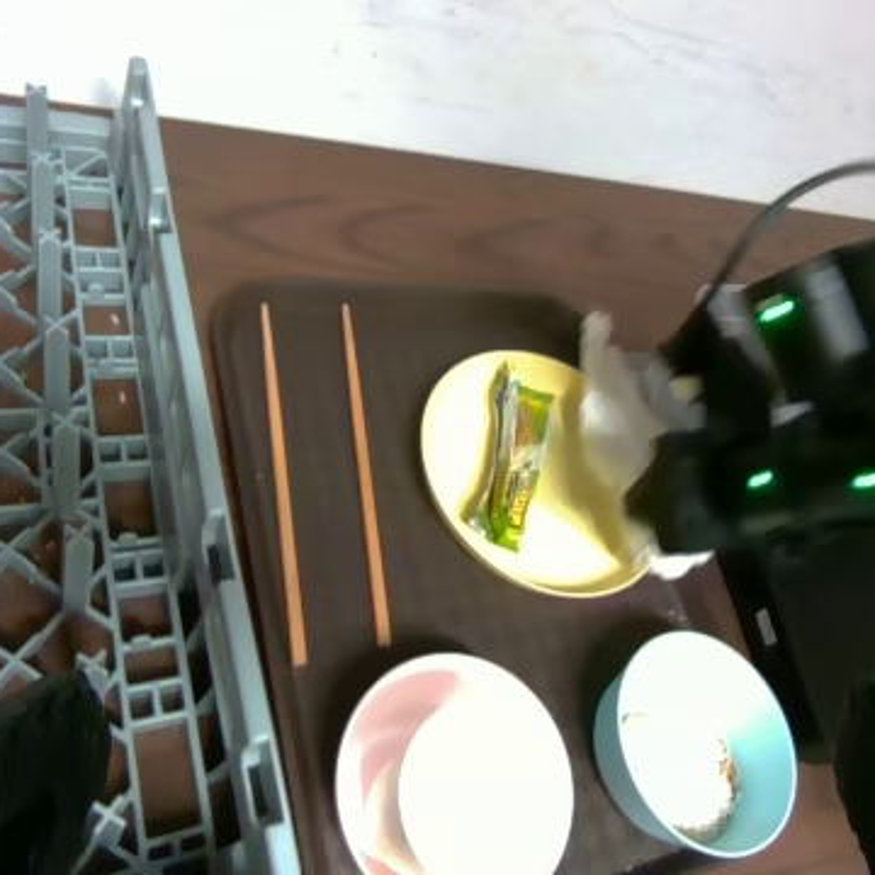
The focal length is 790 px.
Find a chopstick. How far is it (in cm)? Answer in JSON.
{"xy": [353, 385], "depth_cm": 51.6}
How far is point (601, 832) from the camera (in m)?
0.433
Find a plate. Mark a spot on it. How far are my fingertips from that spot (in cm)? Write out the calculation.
Where the fingertips would meet: pixel (451, 717), depth: about 9.5 cm
Plate: pixel (569, 560), depth: about 51.6 cm
Ahead = object depth - fingertip depth = 51.6 - 9.5 = 42.1 cm
Right of the fingertips: about 7.3 cm
Down from the fingertips: about 4.6 cm
Straight-line distance = sqrt(ahead^2 + right^2 + down^2) = sqrt(42.1^2 + 7.3^2 + 4.6^2) = 43.0 cm
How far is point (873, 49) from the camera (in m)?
0.724
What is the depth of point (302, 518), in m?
0.456
